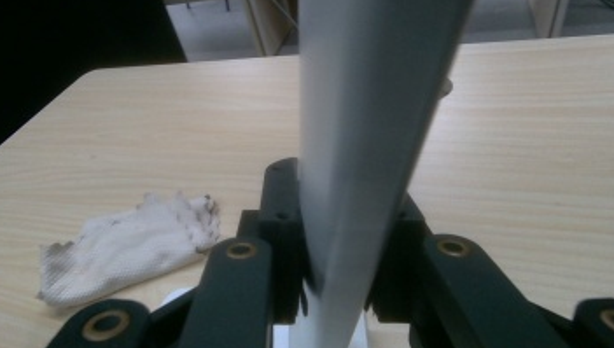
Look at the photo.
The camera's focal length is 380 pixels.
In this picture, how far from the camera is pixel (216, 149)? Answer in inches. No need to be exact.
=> 16 inches
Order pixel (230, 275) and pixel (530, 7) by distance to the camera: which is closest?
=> Pixel (230, 275)
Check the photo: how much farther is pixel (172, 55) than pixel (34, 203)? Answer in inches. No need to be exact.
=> 38 inches
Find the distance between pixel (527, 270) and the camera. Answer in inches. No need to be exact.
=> 10 inches
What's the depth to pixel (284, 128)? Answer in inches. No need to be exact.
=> 16 inches
